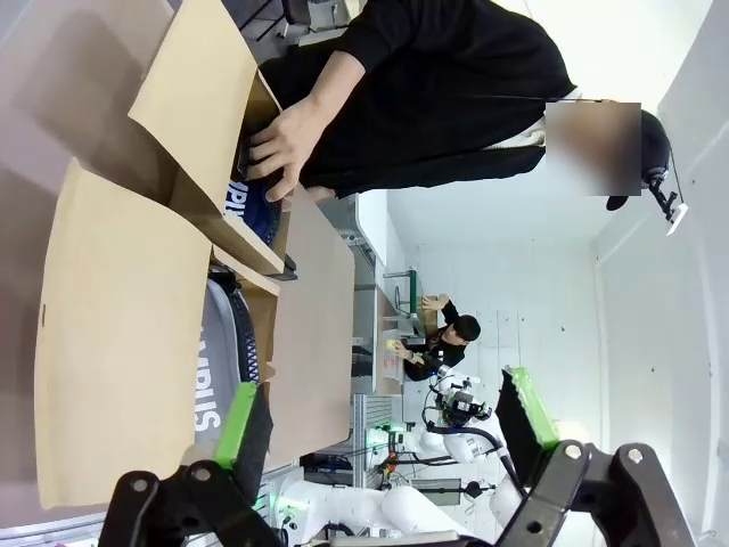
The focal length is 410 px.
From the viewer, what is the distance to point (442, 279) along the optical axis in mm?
3753

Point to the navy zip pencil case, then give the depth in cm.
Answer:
[246, 204], 56.4 cm

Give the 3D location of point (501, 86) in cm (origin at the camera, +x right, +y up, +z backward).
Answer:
(26.7, 37.5, -71.3)

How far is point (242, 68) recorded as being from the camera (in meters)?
0.451

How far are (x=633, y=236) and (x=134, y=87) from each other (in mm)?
3405

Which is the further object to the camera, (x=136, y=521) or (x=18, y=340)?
(x=18, y=340)

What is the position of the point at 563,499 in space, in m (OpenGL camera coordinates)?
(0.044, -0.049, -0.076)

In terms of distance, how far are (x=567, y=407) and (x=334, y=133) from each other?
3.318 m

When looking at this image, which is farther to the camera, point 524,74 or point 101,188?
point 524,74

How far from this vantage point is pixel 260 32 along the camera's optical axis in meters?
1.925

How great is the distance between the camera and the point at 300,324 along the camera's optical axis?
876mm

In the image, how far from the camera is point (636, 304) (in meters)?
2.792

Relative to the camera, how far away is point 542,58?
2.211ft

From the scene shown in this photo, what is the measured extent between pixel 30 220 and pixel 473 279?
364.5 centimetres

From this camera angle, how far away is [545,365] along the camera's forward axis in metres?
3.343

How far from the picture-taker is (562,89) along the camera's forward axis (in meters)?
0.706

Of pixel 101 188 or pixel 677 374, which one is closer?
pixel 101 188

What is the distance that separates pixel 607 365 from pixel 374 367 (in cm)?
237.4
